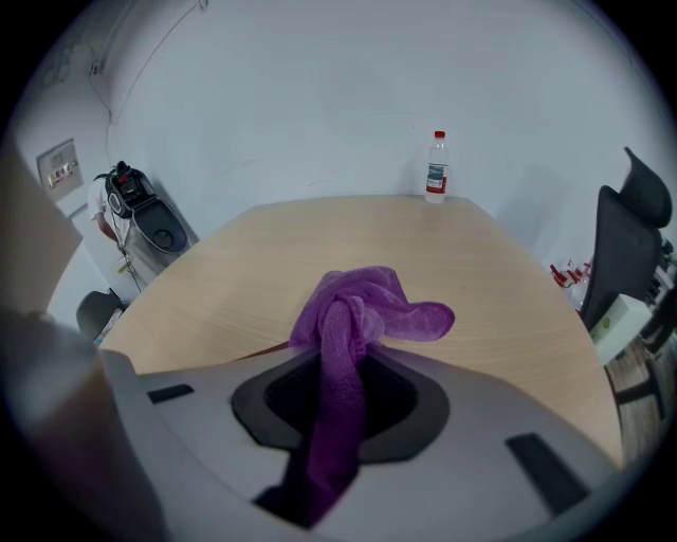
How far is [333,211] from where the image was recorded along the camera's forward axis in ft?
1.66

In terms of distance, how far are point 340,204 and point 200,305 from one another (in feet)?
1.66

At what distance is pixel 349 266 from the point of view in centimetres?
27.6

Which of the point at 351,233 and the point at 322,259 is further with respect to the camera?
the point at 351,233

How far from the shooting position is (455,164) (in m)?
0.48

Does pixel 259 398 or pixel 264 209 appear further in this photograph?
pixel 264 209

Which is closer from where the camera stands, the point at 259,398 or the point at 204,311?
the point at 259,398

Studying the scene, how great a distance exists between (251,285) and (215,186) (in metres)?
0.89

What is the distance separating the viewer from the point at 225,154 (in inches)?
23.72

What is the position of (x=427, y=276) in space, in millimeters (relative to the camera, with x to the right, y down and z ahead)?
(135, 17, 234)

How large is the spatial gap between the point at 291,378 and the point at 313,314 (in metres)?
0.05

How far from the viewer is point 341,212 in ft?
1.62

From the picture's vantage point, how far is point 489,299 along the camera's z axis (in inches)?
7.15

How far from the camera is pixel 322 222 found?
0.44 metres

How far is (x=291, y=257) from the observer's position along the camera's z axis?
0.32m

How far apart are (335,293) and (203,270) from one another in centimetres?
40.5

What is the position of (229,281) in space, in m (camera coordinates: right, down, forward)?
(-0.230, 0.030, 0.281)

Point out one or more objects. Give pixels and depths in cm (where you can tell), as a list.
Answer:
- cloth (354, 318): 9.8 cm
- bin (158, 228)
